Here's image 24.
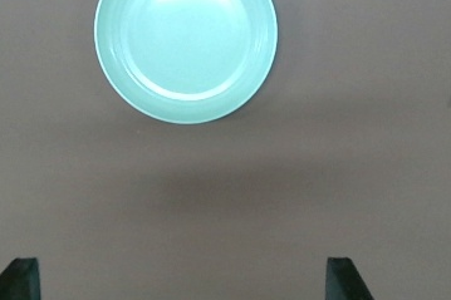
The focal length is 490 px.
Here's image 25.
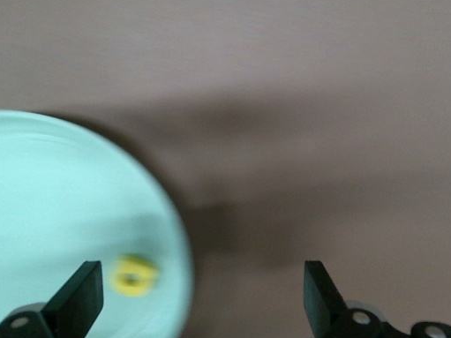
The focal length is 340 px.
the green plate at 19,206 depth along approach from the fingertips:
5.5 centimetres
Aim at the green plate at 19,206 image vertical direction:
Up
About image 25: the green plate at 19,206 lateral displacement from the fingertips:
Left 12.2 centimetres
